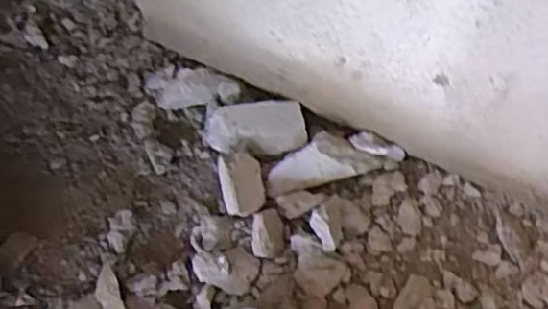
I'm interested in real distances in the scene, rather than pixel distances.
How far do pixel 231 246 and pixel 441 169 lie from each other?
9.56 inches

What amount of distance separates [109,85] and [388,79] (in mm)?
343

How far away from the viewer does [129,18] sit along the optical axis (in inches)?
30.95

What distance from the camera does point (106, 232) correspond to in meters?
0.70

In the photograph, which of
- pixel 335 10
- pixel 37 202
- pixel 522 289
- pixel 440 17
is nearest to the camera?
pixel 440 17

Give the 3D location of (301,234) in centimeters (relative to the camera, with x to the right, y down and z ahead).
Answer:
(2.9, 8.2, 65.9)

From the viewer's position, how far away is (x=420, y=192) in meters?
0.69

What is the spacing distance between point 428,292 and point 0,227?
455mm

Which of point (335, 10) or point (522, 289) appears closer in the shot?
point (335, 10)

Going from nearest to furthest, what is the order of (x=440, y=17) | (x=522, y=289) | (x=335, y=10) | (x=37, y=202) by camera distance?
(x=440, y=17) → (x=335, y=10) → (x=522, y=289) → (x=37, y=202)

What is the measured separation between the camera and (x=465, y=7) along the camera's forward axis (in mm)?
456

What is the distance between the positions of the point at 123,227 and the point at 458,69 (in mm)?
387

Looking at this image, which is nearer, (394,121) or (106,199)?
(394,121)

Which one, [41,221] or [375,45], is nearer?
[375,45]

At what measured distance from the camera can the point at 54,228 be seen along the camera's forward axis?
0.70 metres

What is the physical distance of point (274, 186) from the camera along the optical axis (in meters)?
0.70

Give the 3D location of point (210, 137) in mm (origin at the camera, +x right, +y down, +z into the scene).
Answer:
(-69, -18, 718)

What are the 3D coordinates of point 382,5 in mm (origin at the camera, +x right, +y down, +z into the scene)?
(85, -117, 501)

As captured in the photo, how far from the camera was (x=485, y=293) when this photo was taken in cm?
64.6

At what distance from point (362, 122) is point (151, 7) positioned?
0.25 meters

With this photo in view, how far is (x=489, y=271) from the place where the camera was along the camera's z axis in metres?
0.66

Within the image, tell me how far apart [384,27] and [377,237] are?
0.24 meters

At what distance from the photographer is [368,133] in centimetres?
69.3
